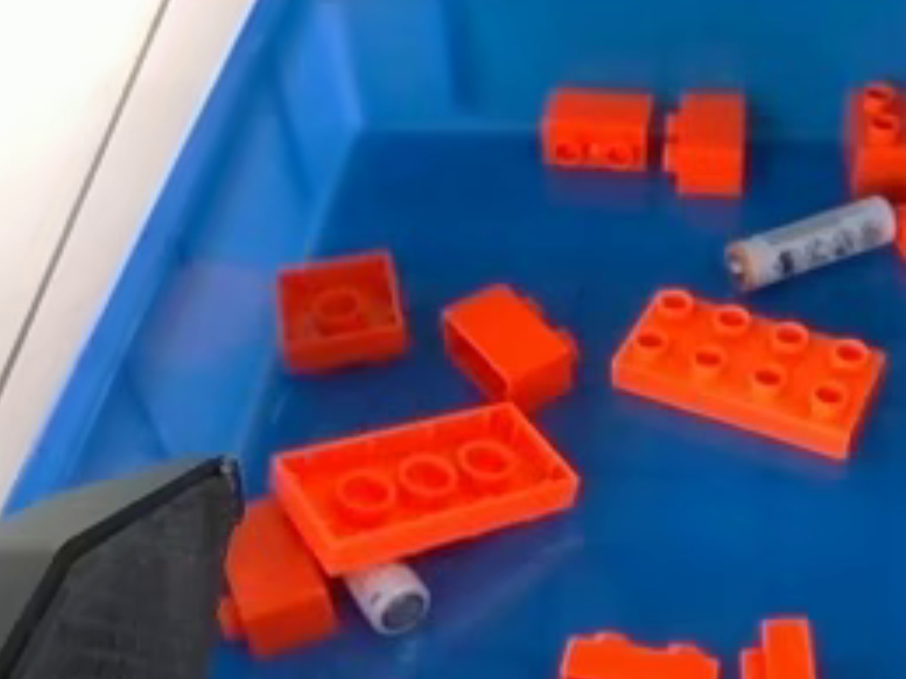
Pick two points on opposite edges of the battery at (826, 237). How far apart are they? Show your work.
Real size ~ 4.7 cm
Opposite edges: (729, 270), (895, 215)
Size in pixels = sqrt((895 - 729)**2 + (270 - 215)**2) = 175 px
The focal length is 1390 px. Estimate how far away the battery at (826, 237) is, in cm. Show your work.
Distance = focal length * real size / size in pixels = 1390 * 4.7 / 175 = 37.3 cm
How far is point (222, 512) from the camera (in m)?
0.10
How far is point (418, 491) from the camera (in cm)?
28.7
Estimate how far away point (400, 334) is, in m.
0.34
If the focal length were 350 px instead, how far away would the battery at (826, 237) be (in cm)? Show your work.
Distance = focal length * real size / size in pixels = 350 * 4.7 / 175 = 9.4 cm
